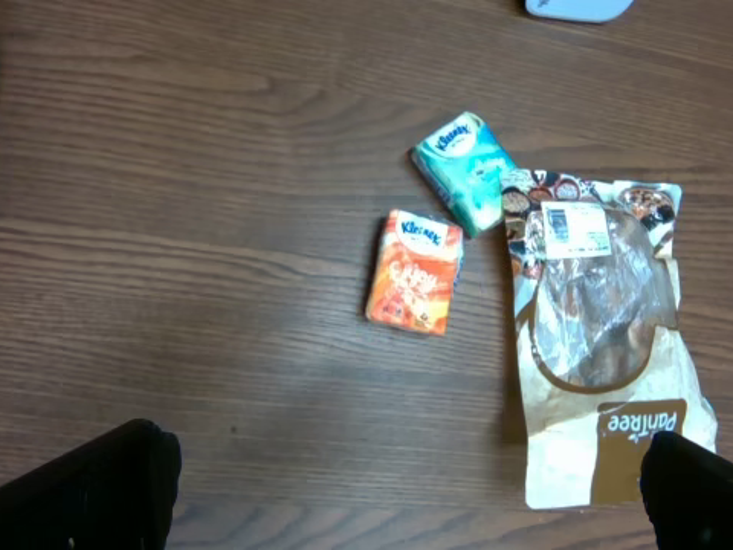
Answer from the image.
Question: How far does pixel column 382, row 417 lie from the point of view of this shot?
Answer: The camera is 0.331m from pixel column 382, row 417.

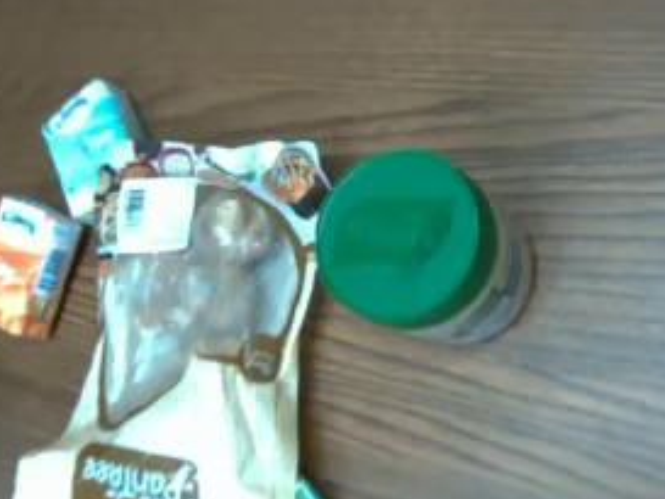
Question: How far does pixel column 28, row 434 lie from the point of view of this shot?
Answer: The camera is 0.465m from pixel column 28, row 434.

